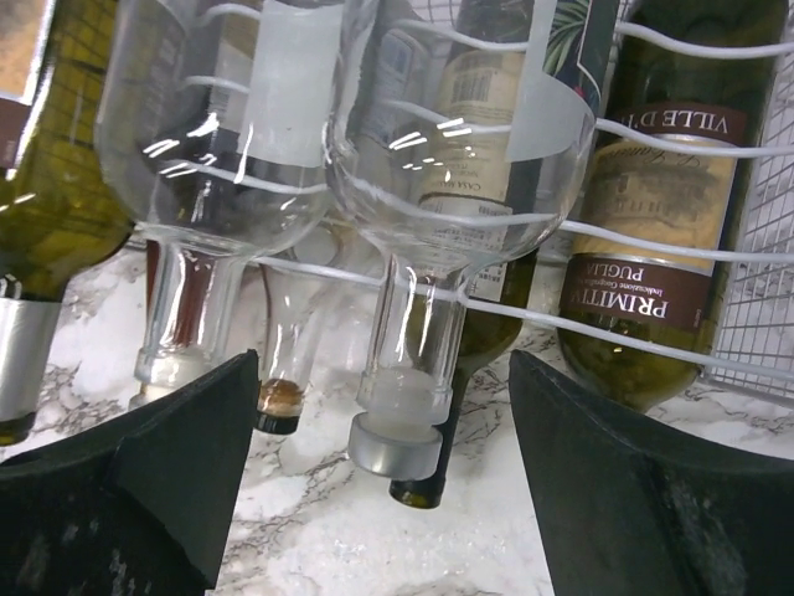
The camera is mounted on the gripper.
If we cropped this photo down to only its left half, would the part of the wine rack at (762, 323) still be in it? no
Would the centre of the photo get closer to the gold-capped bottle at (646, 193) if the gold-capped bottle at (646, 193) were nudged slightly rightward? no
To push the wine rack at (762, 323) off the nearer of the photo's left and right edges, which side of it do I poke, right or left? left
